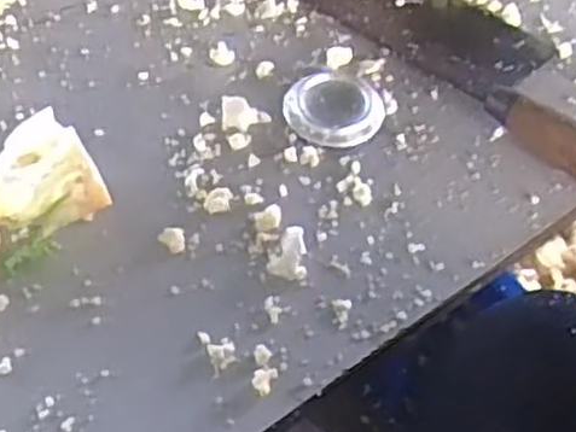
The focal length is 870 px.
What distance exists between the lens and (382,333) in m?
0.47

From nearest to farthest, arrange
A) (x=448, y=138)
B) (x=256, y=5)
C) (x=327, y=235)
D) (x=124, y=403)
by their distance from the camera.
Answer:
1. (x=124, y=403)
2. (x=327, y=235)
3. (x=448, y=138)
4. (x=256, y=5)

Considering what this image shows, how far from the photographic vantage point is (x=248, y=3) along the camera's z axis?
0.61 m

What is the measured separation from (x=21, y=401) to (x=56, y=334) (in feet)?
0.13

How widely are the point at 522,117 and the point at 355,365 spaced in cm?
19.2

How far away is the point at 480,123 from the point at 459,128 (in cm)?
1.3

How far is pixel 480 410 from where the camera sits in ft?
1.21

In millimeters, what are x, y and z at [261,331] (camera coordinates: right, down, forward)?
(-14, 61, 462)

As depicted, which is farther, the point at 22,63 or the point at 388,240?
the point at 22,63

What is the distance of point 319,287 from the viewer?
0.48 m

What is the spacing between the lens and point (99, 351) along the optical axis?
17.68 inches

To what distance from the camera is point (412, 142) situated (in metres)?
0.54

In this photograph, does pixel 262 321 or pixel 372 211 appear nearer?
pixel 262 321

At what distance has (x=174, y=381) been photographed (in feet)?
1.45

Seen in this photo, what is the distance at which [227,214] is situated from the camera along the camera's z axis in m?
0.50

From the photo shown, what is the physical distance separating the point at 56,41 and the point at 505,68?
11.72 inches

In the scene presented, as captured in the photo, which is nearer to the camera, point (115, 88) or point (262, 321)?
point (262, 321)

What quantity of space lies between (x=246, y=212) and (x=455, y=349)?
16.6 centimetres

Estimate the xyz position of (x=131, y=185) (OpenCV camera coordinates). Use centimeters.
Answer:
(-9.2, -1.8, 51.1)

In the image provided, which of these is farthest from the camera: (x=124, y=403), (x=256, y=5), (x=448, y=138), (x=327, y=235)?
(x=256, y=5)

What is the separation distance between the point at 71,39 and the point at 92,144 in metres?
0.10

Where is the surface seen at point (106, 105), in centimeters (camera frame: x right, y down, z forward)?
(-11.4, -6.9, 54.7)

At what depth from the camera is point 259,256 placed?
489 mm
